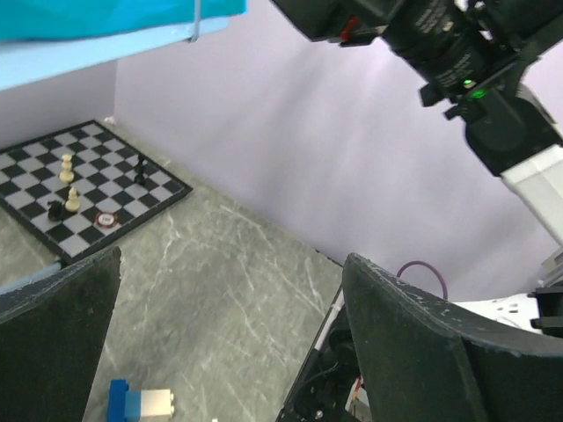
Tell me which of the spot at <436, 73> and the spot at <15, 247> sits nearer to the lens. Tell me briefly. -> Closer: the spot at <436, 73>
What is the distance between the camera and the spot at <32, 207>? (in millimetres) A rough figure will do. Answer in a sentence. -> It's roughly 631 millimetres from the lens.
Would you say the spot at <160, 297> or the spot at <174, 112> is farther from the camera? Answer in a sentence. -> That's the spot at <174, 112>.
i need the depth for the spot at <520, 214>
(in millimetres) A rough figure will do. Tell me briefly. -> Roughly 693 millimetres.
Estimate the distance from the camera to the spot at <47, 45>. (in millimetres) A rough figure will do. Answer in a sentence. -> It's 165 millimetres away.
